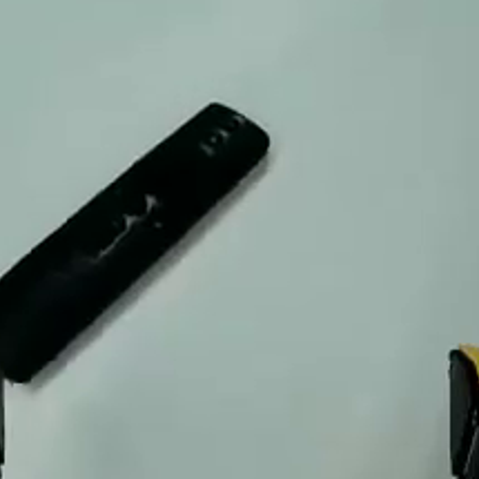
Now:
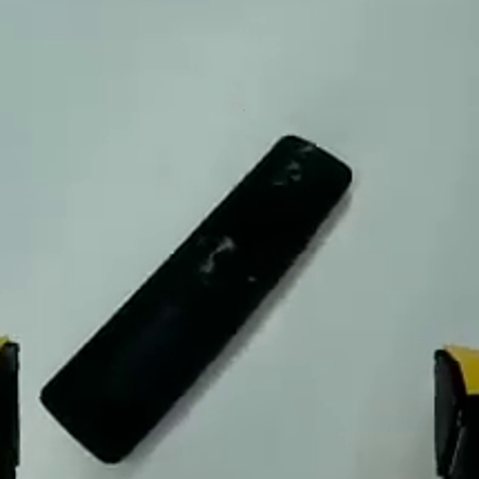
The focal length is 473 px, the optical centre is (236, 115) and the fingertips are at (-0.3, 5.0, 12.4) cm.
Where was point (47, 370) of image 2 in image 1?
out of view
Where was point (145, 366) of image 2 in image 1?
[54, 297]
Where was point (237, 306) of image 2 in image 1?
[145, 254]
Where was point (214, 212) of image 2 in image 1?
[135, 166]
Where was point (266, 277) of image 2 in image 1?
[174, 229]
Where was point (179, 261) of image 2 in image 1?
[95, 210]
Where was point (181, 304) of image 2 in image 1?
[93, 246]
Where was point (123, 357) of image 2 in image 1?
[35, 288]
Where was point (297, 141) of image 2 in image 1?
[224, 109]
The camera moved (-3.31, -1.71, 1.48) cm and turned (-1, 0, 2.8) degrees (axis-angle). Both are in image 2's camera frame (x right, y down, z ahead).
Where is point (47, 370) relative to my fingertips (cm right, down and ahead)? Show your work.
Match in image 1: out of view, so can't triangulate
Depth by eye ≈ 14.9 cm
Right of the camera ≈ -7.1 cm
Down from the camera ≈ 9.6 cm
Offset = (right, down, depth) − fingertips = (-7.1, 9.6, 14.9) − (-0.3, 5.0, 12.4) = (-6.8, 4.6, 2.5) cm
Between the fingers? no
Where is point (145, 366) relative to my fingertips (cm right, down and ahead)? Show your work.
Match in image 1: (54, 297)
Lens distortion: too large to triangulate
Depth by eye ≈ 14.3 cm
Right of the camera ≈ -3.1 cm
Down from the camera ≈ 8.6 cm
Offset = (right, down, depth) − fingertips = (-3.1, 8.6, 14.3) − (-0.3, 5.0, 12.4) = (-2.8, 3.6, 1.9) cm
Between the fingers? no
